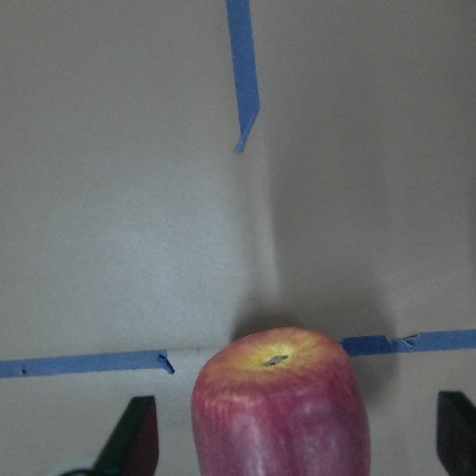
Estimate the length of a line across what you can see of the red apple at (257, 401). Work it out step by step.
Actual size ≈ 6.8 cm
Edge pixels: (191, 401), (361, 401)
Size in the image = 361 - 191 = 170 px
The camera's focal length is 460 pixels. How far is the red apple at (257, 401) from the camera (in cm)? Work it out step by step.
Depth = focal length * actual size / size in the image = 460 * 6.8 / 170 = 18.4 cm
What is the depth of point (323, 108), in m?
0.203
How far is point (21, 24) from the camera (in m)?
0.209
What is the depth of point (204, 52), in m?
0.203
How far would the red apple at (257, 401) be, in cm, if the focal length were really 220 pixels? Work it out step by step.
Depth = focal length * actual size / size in the image = 220 * 6.8 / 170 = 8.8 cm
